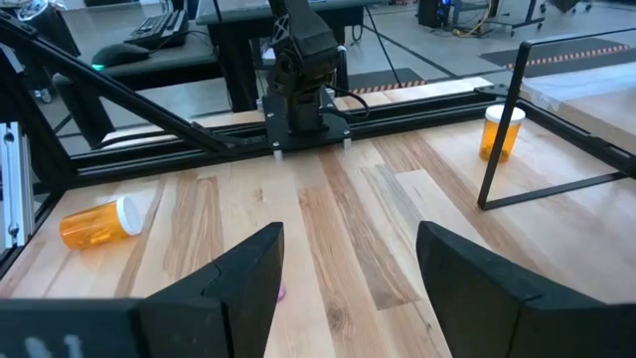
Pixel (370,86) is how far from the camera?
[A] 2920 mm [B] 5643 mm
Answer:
A
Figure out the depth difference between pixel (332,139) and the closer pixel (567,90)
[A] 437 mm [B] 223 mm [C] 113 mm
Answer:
B
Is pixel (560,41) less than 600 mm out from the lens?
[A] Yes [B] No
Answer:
A
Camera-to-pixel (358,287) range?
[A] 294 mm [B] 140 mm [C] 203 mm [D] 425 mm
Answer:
A
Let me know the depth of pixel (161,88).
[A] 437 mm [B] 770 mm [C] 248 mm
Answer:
B
